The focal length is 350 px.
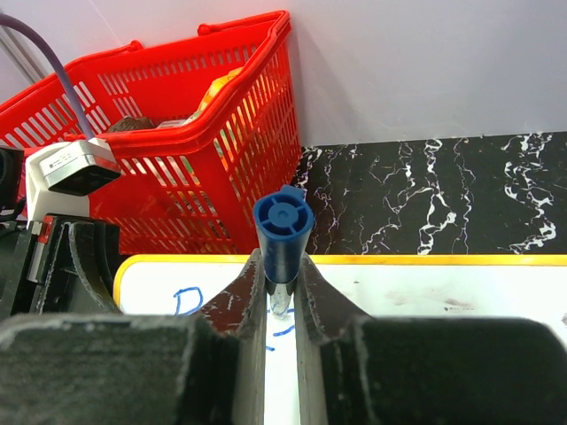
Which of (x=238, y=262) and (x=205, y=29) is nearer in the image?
(x=238, y=262)

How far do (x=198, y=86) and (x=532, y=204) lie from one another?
544 millimetres

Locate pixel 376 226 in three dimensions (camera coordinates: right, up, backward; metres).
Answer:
(0.126, -0.014, -0.485)

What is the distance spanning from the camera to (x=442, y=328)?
0.034 meters

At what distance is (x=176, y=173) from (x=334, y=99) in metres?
0.335

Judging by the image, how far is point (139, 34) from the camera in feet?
1.953

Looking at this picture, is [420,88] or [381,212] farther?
[420,88]

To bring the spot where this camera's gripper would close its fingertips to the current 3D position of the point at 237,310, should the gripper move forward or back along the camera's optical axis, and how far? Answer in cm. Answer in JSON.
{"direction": "back", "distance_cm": 6.4}

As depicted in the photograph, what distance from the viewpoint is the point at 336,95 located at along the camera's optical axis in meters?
0.578

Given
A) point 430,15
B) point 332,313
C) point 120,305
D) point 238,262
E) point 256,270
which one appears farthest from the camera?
point 430,15

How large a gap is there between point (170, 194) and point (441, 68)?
16.59 inches

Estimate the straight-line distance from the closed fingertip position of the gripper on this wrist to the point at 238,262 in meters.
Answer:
0.097

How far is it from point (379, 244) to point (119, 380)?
1.484ft

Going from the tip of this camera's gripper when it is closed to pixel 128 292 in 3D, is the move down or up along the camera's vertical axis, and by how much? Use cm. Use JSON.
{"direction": "down", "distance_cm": 3.9}

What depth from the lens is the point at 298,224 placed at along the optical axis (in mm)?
79

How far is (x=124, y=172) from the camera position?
37.9 centimetres

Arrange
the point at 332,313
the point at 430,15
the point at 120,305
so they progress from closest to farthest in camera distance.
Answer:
the point at 332,313 < the point at 120,305 < the point at 430,15

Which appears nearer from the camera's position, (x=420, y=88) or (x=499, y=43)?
(x=499, y=43)

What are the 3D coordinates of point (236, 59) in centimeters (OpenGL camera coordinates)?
(-8.1, 25.2, -55.6)

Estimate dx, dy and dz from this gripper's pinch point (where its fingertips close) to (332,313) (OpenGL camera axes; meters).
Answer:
(0.013, -0.004, 0.068)

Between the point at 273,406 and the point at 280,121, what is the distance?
40.5 centimetres

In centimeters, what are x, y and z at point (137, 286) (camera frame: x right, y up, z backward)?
(-11.4, -5.3, -26.3)

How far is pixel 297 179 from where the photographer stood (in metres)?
0.608

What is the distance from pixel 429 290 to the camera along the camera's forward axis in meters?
0.186

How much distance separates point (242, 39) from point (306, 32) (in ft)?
0.323

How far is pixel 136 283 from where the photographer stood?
26.3cm

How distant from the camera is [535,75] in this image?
47.7 cm
